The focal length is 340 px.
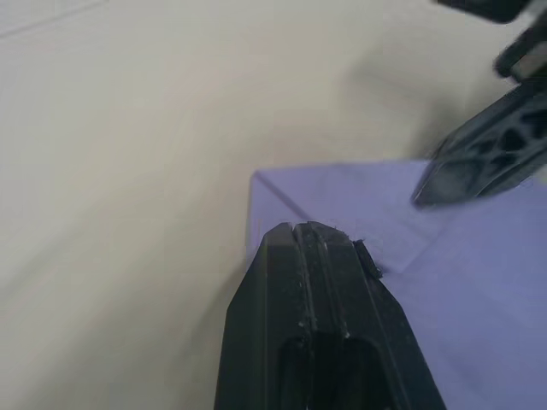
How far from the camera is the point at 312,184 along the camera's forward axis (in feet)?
0.393

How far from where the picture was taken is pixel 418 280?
10.0cm

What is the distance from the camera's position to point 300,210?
0.113 metres

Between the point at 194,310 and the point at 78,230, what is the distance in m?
0.051

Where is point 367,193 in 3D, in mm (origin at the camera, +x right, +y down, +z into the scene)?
(33, -4, 117)

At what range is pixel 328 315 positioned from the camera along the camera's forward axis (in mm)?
59

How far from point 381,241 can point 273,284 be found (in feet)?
0.181

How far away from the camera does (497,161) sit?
4.44 inches

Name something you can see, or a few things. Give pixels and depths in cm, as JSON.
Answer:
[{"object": "paper", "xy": [479, 283], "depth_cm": 10.2}]

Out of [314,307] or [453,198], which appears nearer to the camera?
[314,307]

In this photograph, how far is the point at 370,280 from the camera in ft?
0.210

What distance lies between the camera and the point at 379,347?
2.18 inches

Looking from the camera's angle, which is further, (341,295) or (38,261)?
(38,261)

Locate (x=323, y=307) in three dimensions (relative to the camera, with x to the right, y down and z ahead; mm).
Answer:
(9, 18, 60)

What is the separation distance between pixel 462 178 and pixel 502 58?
58 mm

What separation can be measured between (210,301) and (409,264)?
0.062 metres

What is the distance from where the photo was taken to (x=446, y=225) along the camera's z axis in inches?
4.39
